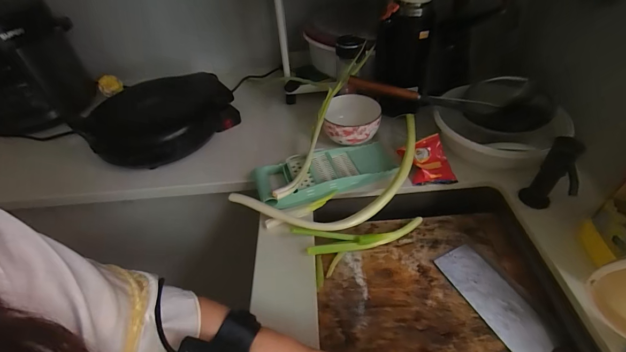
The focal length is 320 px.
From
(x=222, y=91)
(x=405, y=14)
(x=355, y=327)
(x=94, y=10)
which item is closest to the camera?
(x=355, y=327)

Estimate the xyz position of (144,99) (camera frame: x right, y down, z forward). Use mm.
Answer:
(-365, -165, 690)

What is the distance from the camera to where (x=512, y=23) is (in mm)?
630

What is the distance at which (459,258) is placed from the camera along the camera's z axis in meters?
0.526

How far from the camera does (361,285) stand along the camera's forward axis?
511 millimetres

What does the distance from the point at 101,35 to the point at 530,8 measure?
1.016 meters

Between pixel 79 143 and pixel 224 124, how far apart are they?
1.434ft

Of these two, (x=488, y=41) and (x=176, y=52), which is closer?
(x=488, y=41)

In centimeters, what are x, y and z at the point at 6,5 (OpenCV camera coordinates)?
(-69.6, -38.8, 72.3)

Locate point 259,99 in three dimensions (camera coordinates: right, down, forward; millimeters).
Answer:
(-138, -198, 827)

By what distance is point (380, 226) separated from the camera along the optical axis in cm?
59.6

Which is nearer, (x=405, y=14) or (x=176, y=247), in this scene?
(x=405, y=14)

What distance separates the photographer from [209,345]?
0.964ft

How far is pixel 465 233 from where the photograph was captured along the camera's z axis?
1.871 ft

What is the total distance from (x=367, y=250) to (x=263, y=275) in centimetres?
18.1

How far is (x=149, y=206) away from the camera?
0.711m

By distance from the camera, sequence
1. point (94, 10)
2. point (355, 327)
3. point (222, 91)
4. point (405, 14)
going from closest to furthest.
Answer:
point (355, 327) < point (405, 14) < point (222, 91) < point (94, 10)

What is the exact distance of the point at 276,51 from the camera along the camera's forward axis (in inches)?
33.36

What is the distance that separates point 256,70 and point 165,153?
40.6 cm

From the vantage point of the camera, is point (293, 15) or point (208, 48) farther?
point (208, 48)

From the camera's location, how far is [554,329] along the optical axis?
447mm

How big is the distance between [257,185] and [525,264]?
0.491 m

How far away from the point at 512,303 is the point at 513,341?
57 millimetres
